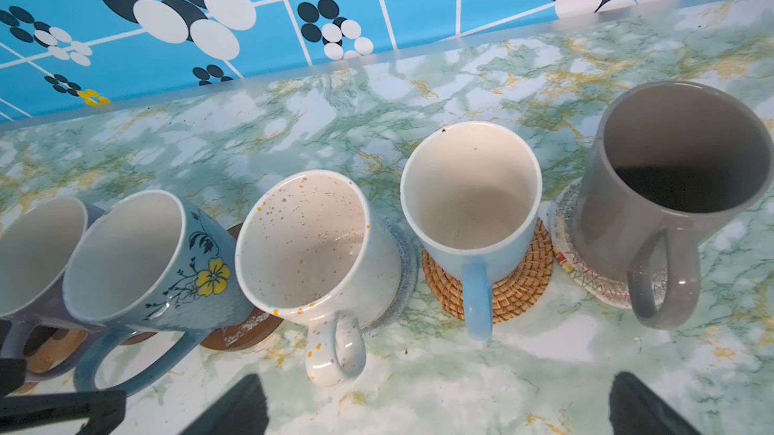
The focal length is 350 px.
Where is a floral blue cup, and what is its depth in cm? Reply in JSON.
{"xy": [159, 233], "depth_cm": 26.1}
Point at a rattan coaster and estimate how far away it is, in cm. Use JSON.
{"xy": [518, 290], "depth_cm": 27.5}
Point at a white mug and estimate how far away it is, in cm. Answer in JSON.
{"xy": [314, 242], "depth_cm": 29.7}
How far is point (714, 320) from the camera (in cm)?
24.7
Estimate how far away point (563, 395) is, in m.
0.243
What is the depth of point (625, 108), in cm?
20.4
